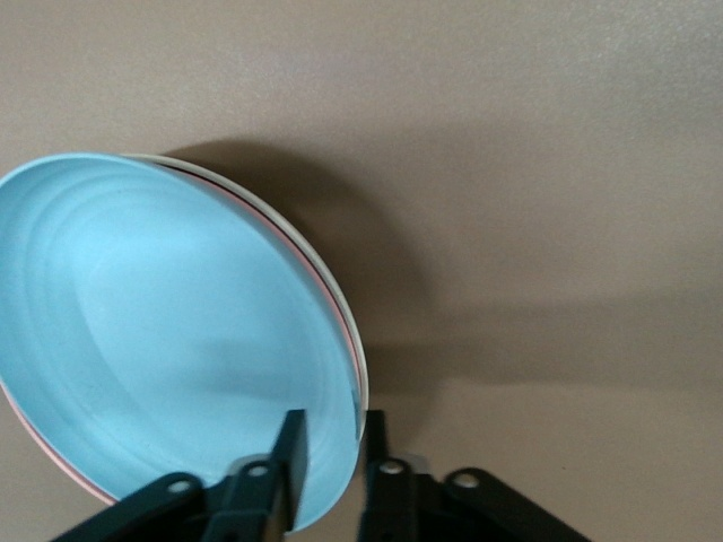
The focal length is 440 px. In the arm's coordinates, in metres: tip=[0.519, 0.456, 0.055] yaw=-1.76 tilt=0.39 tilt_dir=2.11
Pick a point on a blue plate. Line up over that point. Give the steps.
Blue plate: at (172, 316)
Where the gripper would land: (354, 394)
Gap right in the image ≈ -0.085 m
Gap up in the image ≈ 0.025 m
Image right, in the arm's axes = (cos(yaw), sin(yaw)) = (cos(-1.76), sin(-1.76)) = (-0.188, -0.982)
Image up, in the arm's axes = (-sin(yaw), cos(yaw)) = (0.982, -0.188)
Move = gap right · image right + gap up · image up = -0.085 · (-0.188, -0.982) + 0.025 · (0.982, -0.188) = (0.041, 0.079) m
Goal = tip + move = (0.519, 0.456) + (0.041, 0.079) = (0.560, 0.535) m
Length of the move = √(0.041² + 0.079²) = 0.089 m
Lined up before moving (within 0.02 m)? 0.089 ≥ 0.02, so no
